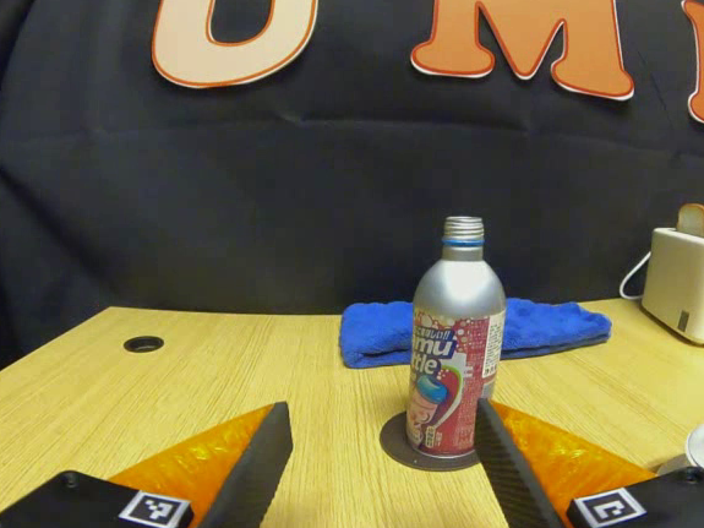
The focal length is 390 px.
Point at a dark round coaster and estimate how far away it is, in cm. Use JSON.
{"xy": [392, 435], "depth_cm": 29.6}
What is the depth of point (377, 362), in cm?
43.1
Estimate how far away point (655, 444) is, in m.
0.231
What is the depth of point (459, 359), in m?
0.238
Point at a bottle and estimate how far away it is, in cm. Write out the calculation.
Pixel: (457, 303)
Endpoints: (412, 334), (503, 339)
Apparent size = sqrt((503 - 412)^2 + (339 - 334)^2) = 91 px
Real size: about 6.0 cm
Distance from the camera = focal length * real size / apparent size = 390 * 6.0 / 91 = 25.7 cm
